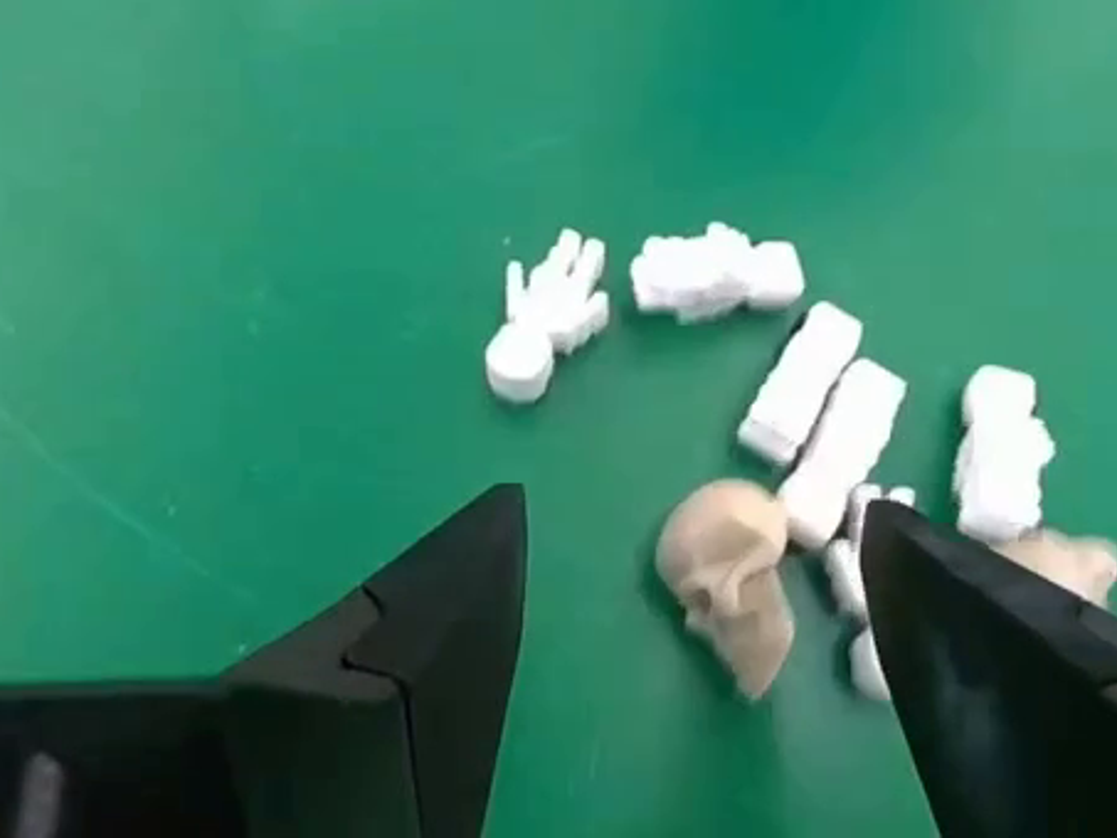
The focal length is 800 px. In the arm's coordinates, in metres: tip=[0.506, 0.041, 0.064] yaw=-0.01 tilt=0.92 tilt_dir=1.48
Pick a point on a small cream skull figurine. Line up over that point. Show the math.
Small cream skull figurine: at (726, 531)
Going straight down, the gripper lands at: (663, 597)
Error right in the image ≈ 0.010 m
Error up in the image ≈ 0.010 m
Image right, in the arm's axes = (cos(yaw), sin(yaw)) = (cos(-0.01), sin(-0.01)) = (1.000, -0.010)
Image up, in the arm's axes = (-sin(yaw), cos(yaw)) = (0.010, 1.000)
Move = error right × image right + error up × image up = 0.010 × (1.000, -0.010) + 0.010 × (0.010, 1.000) = (0.010, 0.010) m
Goal = tip + move = (0.506, 0.041) + (0.010, 0.010) = (0.516, 0.051) m
Length of the move = √(0.010² + 0.010²) = 0.014 m
Lined up already (within 0.02 m)? 0.014 < 0.02, so yes
